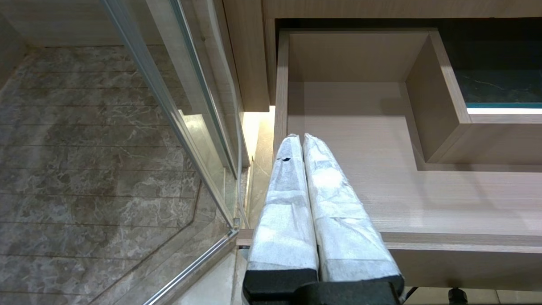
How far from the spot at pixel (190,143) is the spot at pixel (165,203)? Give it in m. 0.399 m.
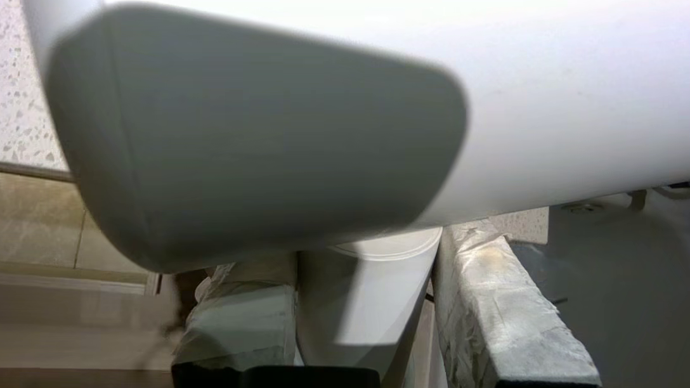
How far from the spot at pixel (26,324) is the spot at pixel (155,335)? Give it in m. 0.210 m.
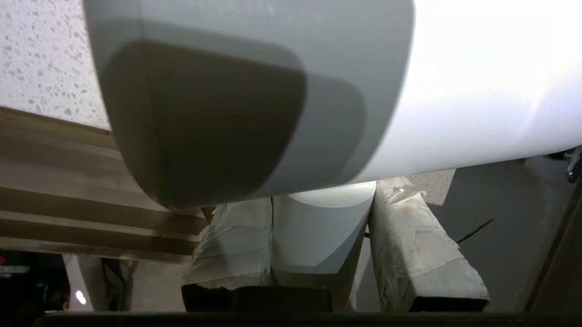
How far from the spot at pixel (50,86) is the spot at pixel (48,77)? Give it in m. 0.006 m.
